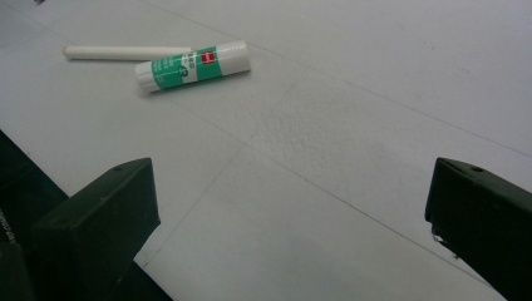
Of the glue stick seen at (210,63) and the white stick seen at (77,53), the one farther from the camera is the white stick.
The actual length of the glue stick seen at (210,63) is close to 3.7 in.
